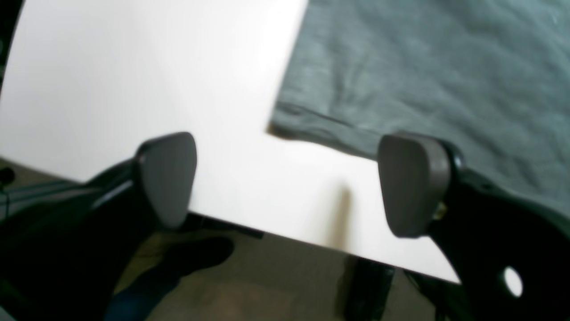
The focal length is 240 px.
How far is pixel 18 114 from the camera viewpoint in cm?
15.9

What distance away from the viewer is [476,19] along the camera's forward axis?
0.14 meters

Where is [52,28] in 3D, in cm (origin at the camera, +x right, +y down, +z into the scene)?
(-15.6, -8.8, 15.5)

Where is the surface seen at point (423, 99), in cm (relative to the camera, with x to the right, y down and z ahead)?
(7.9, -3.7, 14.1)

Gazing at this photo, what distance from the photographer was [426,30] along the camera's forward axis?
0.459ft

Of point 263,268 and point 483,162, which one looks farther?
point 263,268

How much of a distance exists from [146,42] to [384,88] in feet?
0.49

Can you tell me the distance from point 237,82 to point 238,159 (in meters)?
0.05

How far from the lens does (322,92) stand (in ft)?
0.48

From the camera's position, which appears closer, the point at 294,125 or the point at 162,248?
the point at 294,125

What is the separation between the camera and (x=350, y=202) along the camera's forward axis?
0.15 m

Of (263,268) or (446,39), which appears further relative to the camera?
(263,268)

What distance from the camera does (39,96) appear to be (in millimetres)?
157

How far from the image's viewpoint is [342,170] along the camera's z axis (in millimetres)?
148

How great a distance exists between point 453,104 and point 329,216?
0.10 metres

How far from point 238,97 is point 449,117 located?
0.413ft

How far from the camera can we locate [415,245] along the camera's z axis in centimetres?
14.7

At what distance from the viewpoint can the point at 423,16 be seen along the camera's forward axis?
0.14 meters

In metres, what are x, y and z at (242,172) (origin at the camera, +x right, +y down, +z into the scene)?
(-0.030, 0.006, 0.152)

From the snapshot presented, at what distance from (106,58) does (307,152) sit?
142 millimetres

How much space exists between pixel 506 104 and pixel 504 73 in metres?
0.02
